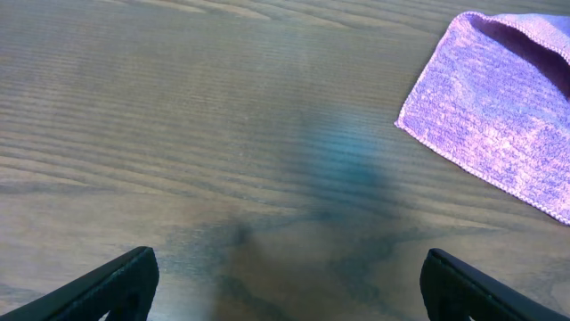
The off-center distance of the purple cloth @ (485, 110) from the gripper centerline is 15.9 cm right.
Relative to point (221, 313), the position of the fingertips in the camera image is higher.
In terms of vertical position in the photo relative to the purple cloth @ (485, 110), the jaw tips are further down.
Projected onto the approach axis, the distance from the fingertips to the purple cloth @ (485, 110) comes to 15.2 cm.
